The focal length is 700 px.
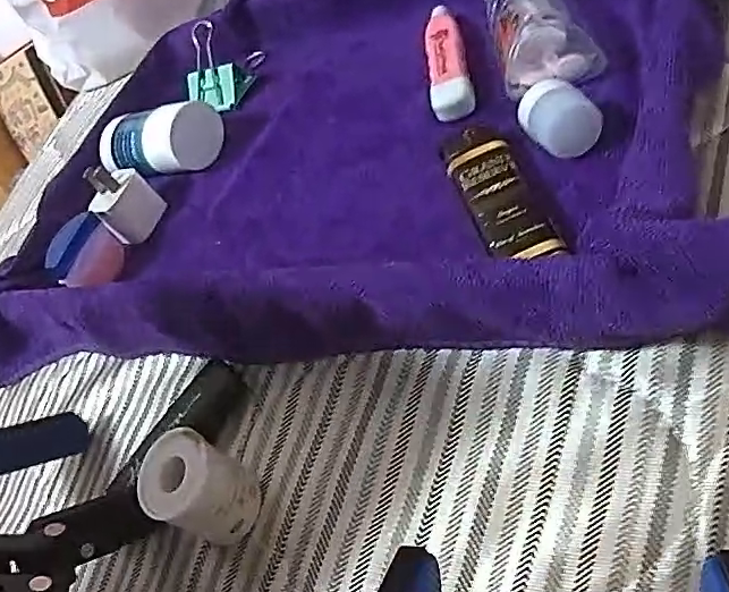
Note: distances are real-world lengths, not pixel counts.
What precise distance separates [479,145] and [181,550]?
17.7 centimetres

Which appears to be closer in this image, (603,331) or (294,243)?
(603,331)

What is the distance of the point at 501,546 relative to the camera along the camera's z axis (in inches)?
6.78

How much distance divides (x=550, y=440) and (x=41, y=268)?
0.960 feet

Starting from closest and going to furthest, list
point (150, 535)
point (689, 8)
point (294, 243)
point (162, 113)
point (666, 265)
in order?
1. point (666, 265)
2. point (689, 8)
3. point (150, 535)
4. point (294, 243)
5. point (162, 113)

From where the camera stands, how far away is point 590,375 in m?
0.187

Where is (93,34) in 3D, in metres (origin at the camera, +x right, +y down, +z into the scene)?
(-0.219, -0.200, 0.485)

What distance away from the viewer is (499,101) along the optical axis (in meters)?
0.271

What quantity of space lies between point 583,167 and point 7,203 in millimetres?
489

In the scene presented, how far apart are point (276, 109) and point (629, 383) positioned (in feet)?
0.809

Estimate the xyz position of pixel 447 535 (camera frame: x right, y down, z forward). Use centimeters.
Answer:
(2.1, 6.5, 18.2)

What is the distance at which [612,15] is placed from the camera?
27.3cm

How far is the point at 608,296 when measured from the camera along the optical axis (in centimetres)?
16.2

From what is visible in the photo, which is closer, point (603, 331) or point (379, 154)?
point (603, 331)

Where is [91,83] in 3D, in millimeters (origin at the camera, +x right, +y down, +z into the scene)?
(-246, -185, 558)

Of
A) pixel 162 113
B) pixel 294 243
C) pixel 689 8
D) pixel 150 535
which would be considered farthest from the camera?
pixel 162 113

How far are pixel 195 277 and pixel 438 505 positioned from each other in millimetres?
116

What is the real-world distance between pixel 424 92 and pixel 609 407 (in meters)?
0.176

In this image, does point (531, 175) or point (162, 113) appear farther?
point (162, 113)

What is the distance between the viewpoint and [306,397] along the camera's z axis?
23.7cm

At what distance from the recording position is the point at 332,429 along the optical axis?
22.4 cm

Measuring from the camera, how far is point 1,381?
0.354m

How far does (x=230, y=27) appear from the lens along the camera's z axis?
15.72 inches
